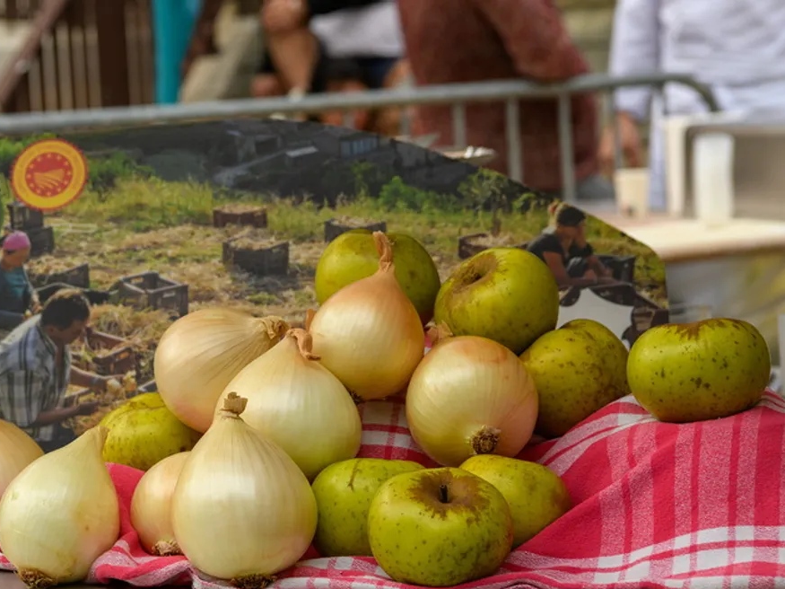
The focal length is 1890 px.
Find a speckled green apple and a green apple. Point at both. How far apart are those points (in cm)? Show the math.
Speckled green apple: pixel (699, 370), depth ≈ 105.0 cm
Green apple: pixel (440, 527), depth ≈ 99.4 cm
Difference across the image ≈ 17.0 cm
Depth difference = 105.0 − 99.4 = 5.6 cm
Distance = √(difference across the image² + depth difference²) = √(17.0² + 5.6²) = 17.9 cm
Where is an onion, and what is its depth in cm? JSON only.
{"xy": [241, 504], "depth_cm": 100.7}
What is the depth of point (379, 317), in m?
1.11
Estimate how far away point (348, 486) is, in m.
1.05
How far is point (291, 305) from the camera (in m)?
1.25
